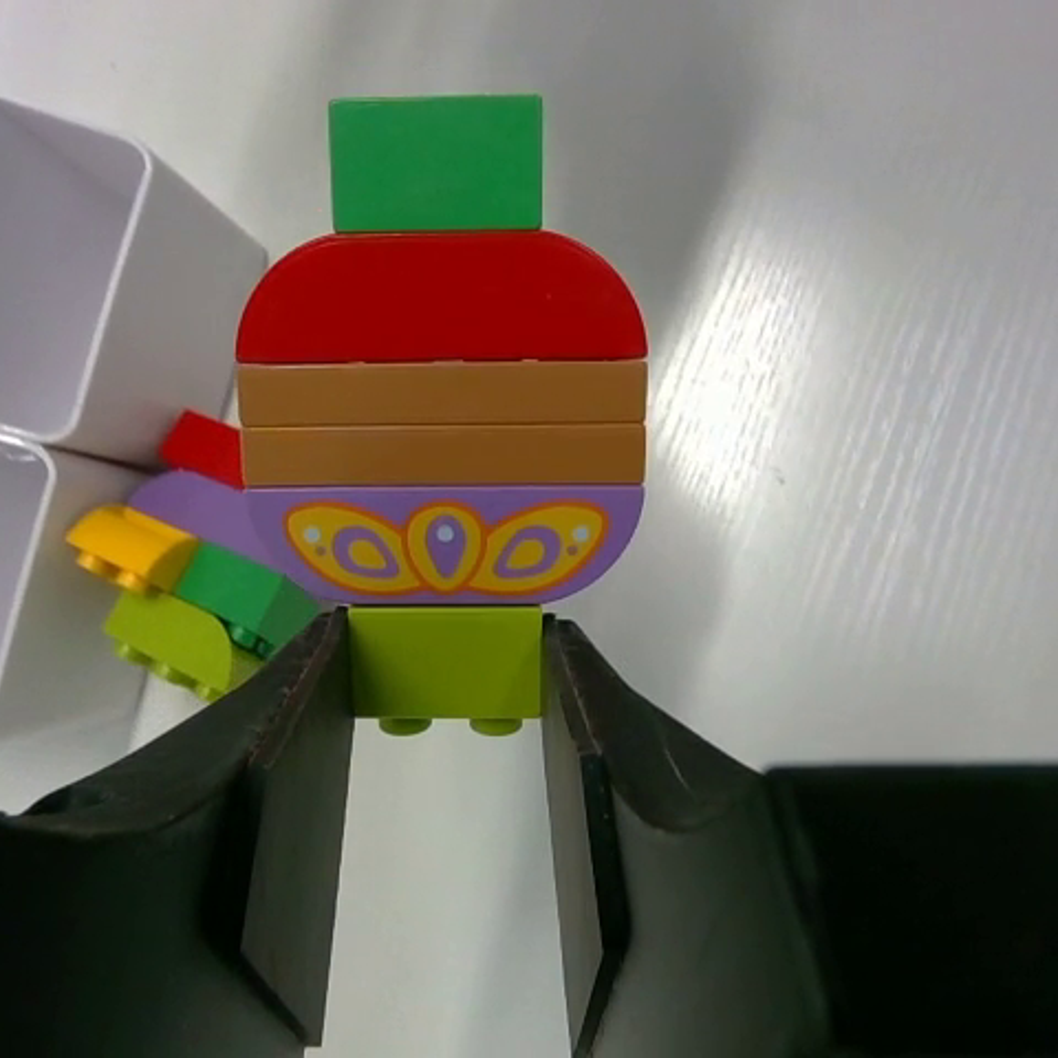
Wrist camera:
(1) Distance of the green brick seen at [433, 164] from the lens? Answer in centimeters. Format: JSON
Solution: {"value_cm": 12.5}
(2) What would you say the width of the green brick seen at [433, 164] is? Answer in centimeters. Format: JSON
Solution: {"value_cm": 1.8}
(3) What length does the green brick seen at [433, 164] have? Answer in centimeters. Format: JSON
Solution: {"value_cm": 3.1}
